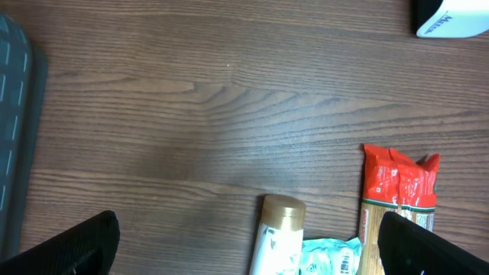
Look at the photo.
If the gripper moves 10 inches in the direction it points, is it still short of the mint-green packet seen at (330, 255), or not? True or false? False.
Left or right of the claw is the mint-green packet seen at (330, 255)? right
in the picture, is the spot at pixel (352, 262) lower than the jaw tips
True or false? True.
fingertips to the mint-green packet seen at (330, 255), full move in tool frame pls Right 3.8 inches; down 6.8 inches; forward 4.9 inches.
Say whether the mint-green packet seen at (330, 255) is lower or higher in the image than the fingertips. Lower.
